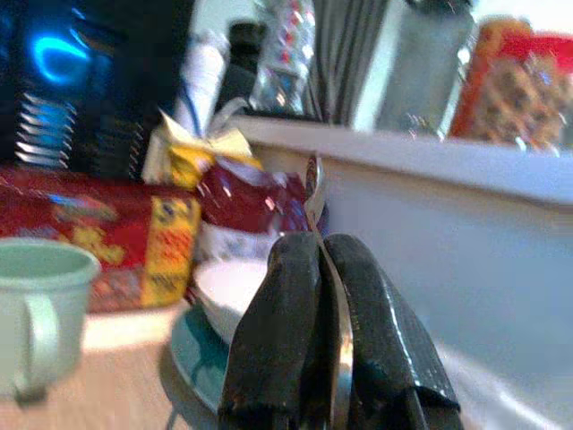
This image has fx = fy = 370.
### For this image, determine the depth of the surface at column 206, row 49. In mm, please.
Roughly 574 mm from the viewpoint.

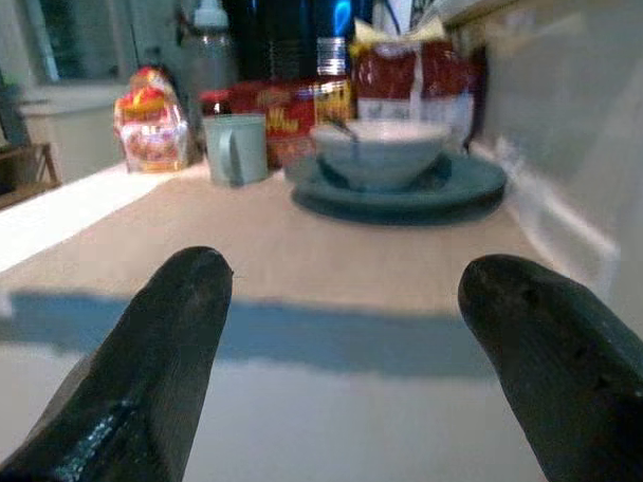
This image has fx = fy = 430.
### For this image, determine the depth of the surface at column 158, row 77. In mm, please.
Roughly 626 mm from the viewpoint.

